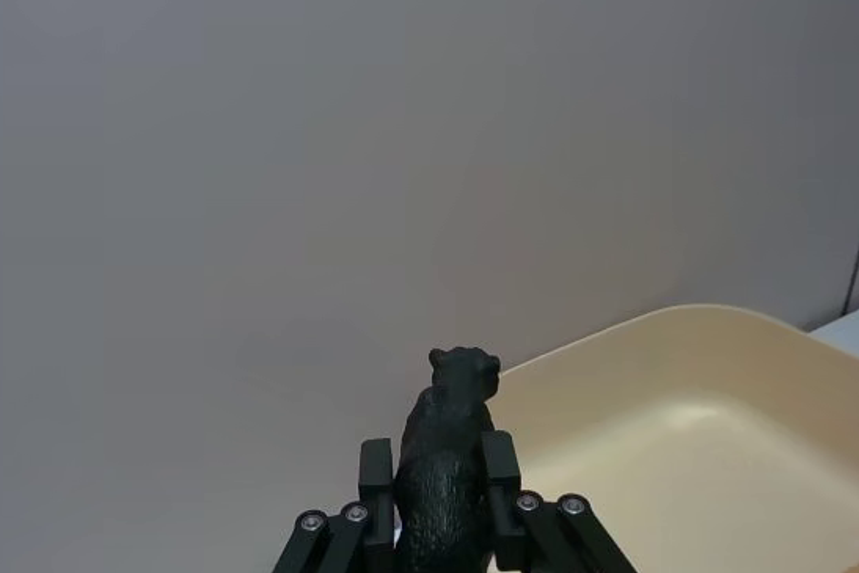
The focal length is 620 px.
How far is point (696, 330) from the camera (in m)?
0.400
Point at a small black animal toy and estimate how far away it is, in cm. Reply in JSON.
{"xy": [446, 462], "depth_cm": 15.9}
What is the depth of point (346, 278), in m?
0.285
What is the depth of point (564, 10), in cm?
26.6
